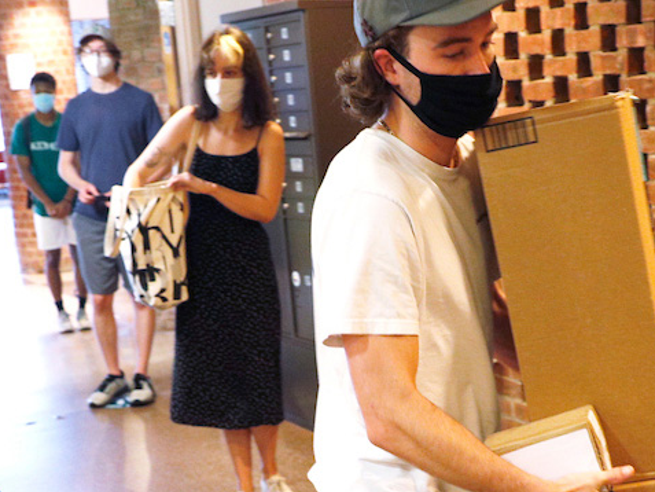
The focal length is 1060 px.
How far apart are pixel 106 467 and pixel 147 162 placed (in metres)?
1.40

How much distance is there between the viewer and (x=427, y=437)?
1246 mm

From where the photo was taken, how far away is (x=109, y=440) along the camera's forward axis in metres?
4.44

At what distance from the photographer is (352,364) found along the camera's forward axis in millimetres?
1275

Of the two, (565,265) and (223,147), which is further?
(223,147)

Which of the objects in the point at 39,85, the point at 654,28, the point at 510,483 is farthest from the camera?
the point at 39,85

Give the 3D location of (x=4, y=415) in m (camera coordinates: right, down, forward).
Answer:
(-1.48, 0.78, 4.87)

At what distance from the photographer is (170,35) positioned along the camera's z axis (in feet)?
16.9

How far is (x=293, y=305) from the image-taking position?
14.3 feet

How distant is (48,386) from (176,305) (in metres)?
2.33

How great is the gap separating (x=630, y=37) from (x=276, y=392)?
1.52 m

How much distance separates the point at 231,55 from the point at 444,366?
78.4 inches

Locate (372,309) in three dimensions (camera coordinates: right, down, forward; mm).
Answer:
(53, 75, 1243)

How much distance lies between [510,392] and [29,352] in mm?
3256

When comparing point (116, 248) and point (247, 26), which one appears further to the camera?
point (247, 26)

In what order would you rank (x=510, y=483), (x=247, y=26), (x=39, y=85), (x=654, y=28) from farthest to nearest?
(x=39, y=85) → (x=247, y=26) → (x=654, y=28) → (x=510, y=483)

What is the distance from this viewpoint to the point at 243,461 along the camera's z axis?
3.45m

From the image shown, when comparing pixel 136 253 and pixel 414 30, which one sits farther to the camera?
pixel 136 253

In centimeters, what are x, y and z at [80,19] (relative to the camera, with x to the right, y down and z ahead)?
(-237, -216, 1020)

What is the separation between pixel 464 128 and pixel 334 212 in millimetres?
203

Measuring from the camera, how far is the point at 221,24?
4899mm

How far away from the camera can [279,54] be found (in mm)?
4162

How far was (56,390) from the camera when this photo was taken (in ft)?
17.2
